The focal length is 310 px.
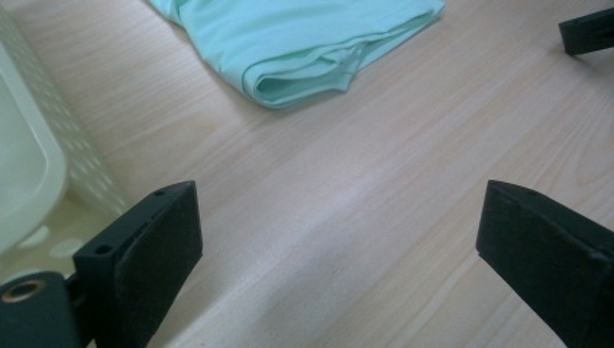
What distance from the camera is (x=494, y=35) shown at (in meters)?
0.233

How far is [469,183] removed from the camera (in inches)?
6.94

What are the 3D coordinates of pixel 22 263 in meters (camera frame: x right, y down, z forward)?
(-0.088, 0.028, 0.097)

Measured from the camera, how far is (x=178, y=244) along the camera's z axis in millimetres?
81

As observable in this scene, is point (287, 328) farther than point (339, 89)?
No

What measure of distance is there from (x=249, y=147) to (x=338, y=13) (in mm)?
127

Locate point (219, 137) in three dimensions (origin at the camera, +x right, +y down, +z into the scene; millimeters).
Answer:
(-54, -23, 195)

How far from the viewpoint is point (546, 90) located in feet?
0.680

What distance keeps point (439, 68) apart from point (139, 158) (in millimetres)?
206

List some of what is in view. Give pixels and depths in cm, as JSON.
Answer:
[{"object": "basket wall", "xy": [44, 155], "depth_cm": 9.2}, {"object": "cloth", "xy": [304, 44], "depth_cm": 20.2}]

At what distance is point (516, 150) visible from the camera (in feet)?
0.611

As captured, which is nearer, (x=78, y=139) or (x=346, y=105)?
(x=78, y=139)

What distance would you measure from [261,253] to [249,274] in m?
0.012

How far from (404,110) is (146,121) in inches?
6.56

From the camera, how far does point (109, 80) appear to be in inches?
8.66

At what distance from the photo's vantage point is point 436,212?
16.9 cm

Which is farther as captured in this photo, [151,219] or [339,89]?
[339,89]

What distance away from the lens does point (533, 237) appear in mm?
73
